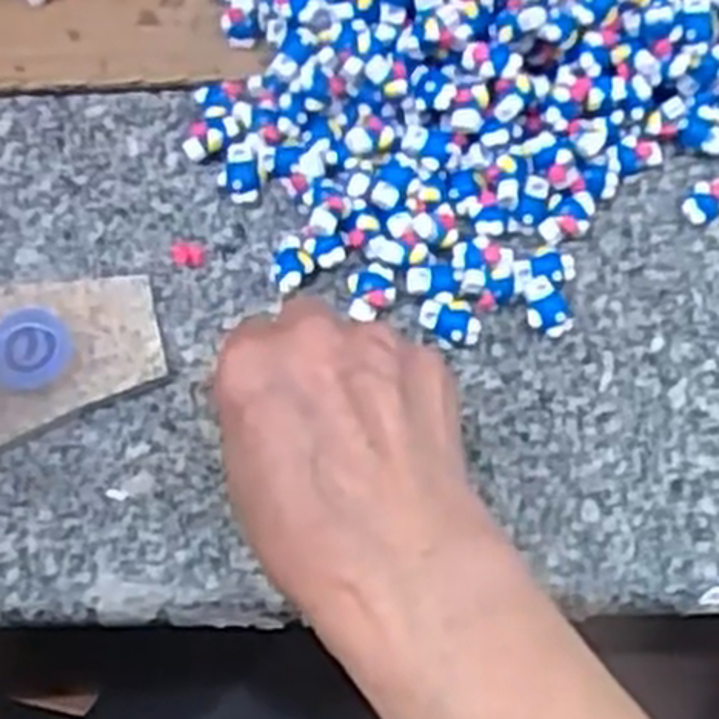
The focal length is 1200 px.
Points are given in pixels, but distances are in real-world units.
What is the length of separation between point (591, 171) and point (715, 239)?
5.3cm

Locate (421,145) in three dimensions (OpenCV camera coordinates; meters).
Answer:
(0.023, -0.080, 0.453)

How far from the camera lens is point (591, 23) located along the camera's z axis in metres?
0.449

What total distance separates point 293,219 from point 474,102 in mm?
82

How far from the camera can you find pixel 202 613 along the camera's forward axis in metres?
0.412

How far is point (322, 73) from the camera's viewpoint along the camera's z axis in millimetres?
467

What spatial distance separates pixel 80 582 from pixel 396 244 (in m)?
0.166

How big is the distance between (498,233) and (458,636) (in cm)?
19.7

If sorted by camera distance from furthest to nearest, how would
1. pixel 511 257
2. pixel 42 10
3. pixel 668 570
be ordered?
pixel 42 10 > pixel 511 257 > pixel 668 570

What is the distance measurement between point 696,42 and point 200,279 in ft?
0.679

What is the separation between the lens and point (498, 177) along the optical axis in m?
0.450

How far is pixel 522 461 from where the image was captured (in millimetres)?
424

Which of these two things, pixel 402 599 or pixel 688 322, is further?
pixel 688 322

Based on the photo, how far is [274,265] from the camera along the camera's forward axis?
1.490 ft

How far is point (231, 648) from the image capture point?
50.3cm

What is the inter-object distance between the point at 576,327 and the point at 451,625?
6.89 inches

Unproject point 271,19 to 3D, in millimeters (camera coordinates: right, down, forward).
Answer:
(-35, -136, 484)

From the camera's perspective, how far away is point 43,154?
48.7 cm

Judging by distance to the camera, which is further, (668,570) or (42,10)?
(42,10)

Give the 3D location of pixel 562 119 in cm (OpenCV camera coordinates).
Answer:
(7.6, -9.0, 45.0)

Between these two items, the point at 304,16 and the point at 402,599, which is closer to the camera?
the point at 402,599

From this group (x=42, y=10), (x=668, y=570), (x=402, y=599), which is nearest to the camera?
(x=402, y=599)

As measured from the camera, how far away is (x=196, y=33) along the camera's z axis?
497mm
